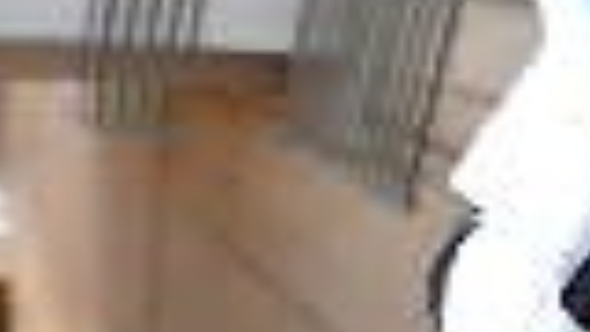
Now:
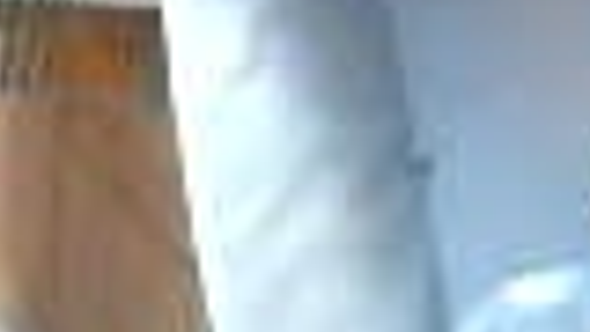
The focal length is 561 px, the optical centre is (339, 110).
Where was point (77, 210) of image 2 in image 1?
[179, 267]
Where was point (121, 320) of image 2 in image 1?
out of view
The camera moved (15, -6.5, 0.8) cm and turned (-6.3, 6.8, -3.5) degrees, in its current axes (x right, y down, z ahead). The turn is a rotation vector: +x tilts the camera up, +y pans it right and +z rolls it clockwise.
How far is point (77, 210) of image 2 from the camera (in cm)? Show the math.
In image 1: (179, 267)
Lens distortion: too large to triangulate
Depth by eye ≈ 252.4 cm
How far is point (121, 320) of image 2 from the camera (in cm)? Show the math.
In image 1: out of view, so can't triangulate
Depth by eye ≈ 228.8 cm
